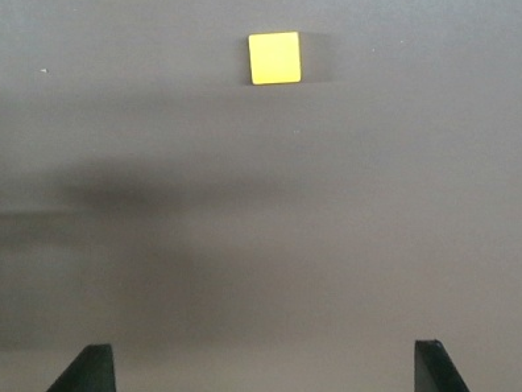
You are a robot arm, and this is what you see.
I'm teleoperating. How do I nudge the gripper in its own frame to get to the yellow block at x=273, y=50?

left 0.5 in, then up 5.3 in, then forward 15.1 in

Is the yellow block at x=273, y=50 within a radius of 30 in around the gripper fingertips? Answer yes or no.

yes

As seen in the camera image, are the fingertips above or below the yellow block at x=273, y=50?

below

